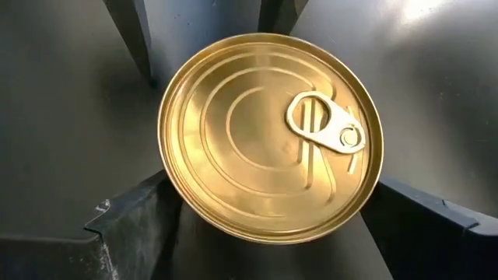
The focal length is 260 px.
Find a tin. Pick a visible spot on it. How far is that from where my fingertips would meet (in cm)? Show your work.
Where the fingertips would meet: pixel (272, 182), depth ~ 10.9 cm
Tin: pixel (270, 129), depth ~ 8.8 cm
Ahead = object depth - fingertip depth = 8.8 - 10.9 = -2.1 cm
Right of the fingertips ~ -0.3 cm
Down from the fingertips ~ -2.2 cm
Total distance = sqrt(ahead**2 + right**2 + down**2) = sqrt((-2.1)**2 + (-0.3)**2 + (-2.2)**2) = 3.1 cm
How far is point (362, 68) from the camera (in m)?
0.161
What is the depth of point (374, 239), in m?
0.093
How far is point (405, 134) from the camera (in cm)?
14.6
